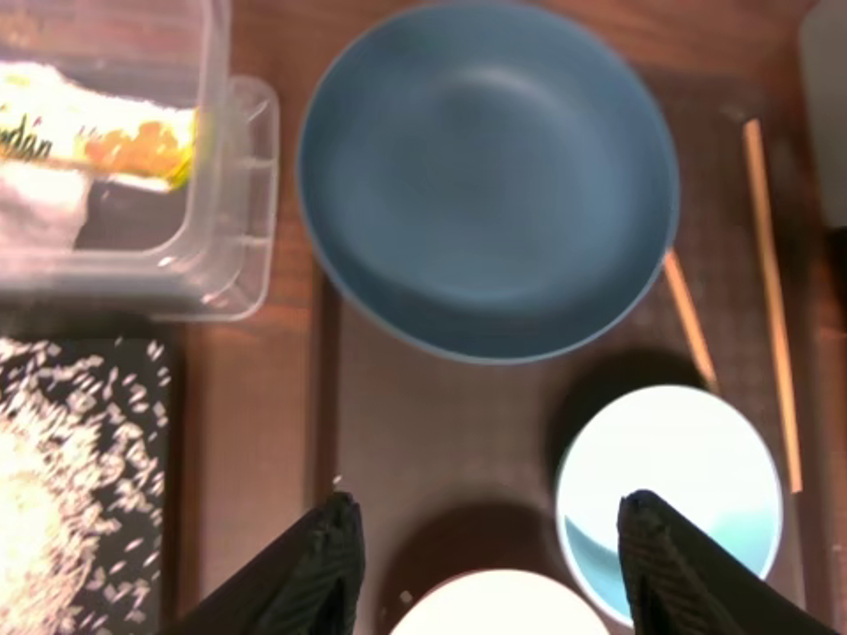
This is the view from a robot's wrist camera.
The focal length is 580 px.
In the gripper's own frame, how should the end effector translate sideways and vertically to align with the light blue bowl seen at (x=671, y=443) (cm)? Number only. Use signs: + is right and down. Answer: +10.4, +13.2
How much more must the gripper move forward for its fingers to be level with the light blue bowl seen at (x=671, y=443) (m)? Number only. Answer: 0.187
